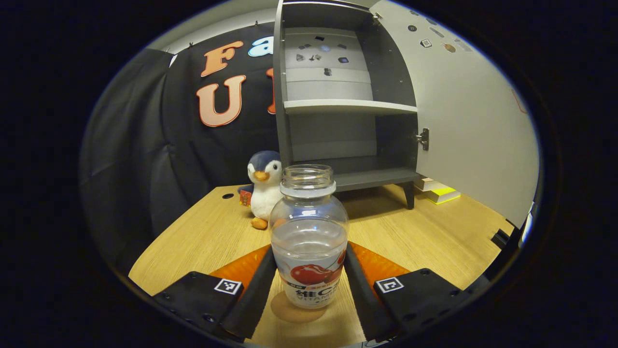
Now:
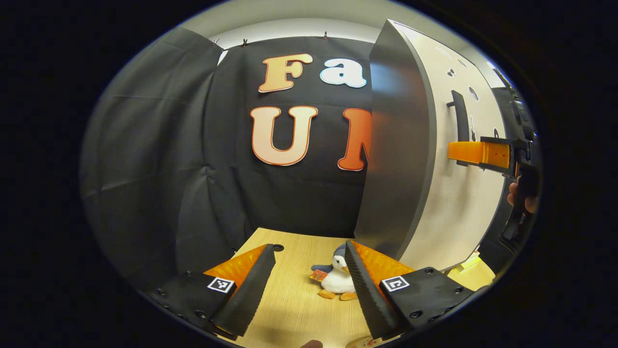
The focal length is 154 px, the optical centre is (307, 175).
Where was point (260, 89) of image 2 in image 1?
[202, 74]
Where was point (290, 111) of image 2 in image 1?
[225, 82]
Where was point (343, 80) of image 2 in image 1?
[267, 51]
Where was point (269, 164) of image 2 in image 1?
[214, 127]
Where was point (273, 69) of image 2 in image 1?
[211, 58]
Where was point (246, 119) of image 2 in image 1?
[194, 99]
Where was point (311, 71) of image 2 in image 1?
[241, 52]
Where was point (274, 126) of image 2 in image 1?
[214, 97]
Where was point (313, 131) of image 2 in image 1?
[244, 91]
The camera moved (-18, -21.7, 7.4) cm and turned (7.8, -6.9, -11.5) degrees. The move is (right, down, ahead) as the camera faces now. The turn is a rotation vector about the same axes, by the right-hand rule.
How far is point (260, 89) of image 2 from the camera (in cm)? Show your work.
Match in image 1: (202, 74)
Lens distortion: too large to triangulate
Depth by eye ~ 65.2 cm
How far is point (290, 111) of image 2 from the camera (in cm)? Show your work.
Match in image 1: (225, 82)
Lens distortion: too large to triangulate
Depth by eye ~ 65.6 cm
